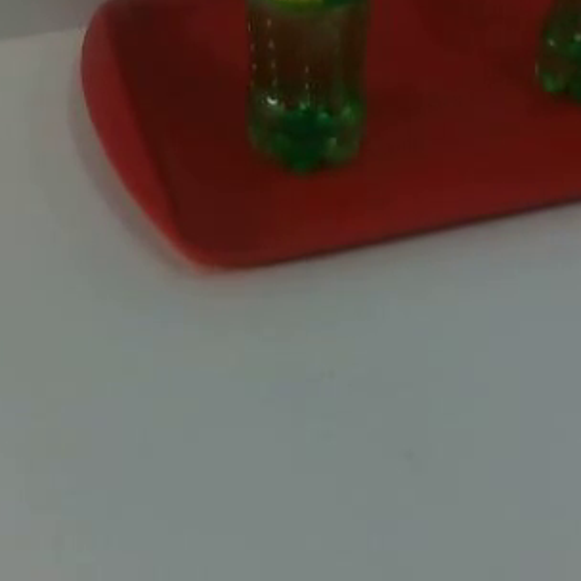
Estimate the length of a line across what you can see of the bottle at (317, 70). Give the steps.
Actual span: about 5.6 cm
Opposite edges: (251, 70), (362, 70)
Apparent span = 362 - 251 = 111 px
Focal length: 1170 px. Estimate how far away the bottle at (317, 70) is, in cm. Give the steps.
Depth = focal length * actual span / apparent span = 1170 * 5.6 / 111 = 59.0 cm
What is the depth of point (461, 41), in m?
0.697
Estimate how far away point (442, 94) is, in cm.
66.4
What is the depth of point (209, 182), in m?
0.619
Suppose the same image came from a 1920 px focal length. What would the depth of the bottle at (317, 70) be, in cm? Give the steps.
Depth = focal length * actual span / apparent span = 1920 * 5.6 / 111 = 96.9 cm
